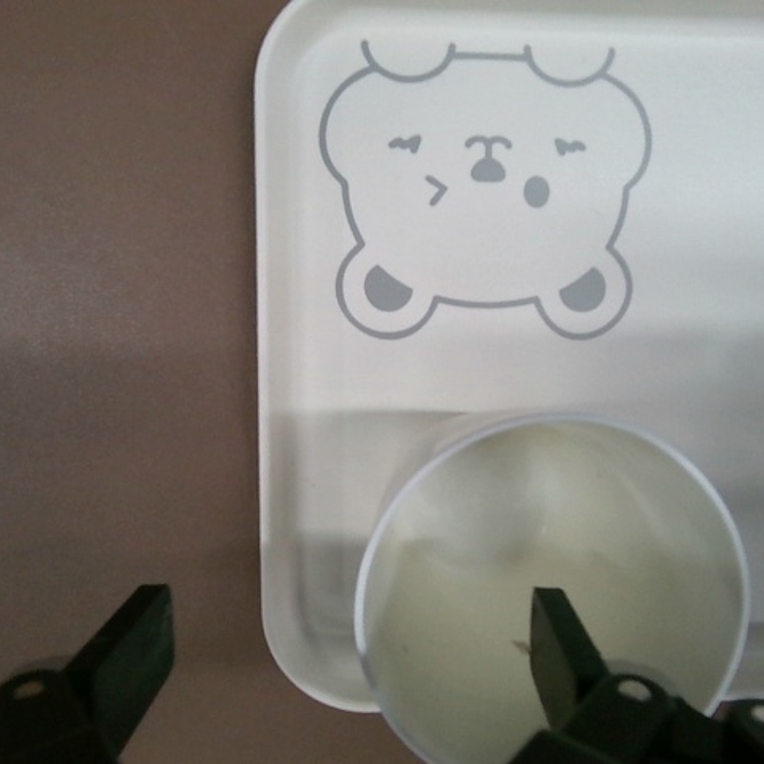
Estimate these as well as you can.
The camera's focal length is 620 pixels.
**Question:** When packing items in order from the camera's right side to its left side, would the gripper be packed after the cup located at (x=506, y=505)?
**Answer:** yes

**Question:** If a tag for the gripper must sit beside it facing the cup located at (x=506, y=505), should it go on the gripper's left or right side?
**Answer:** right

